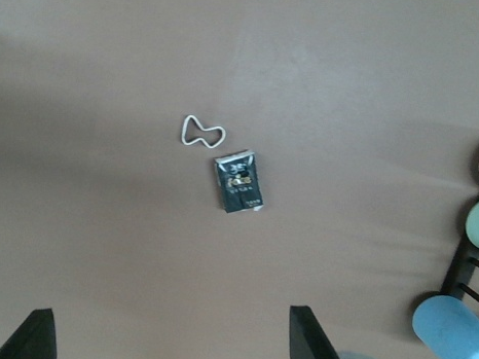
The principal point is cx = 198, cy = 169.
Question: Report the vector from the camera to the dark wrapper packet as three numbers in meters, with axes x right, y down, z forward.
Answer: (0.054, 0.020, 0.524)

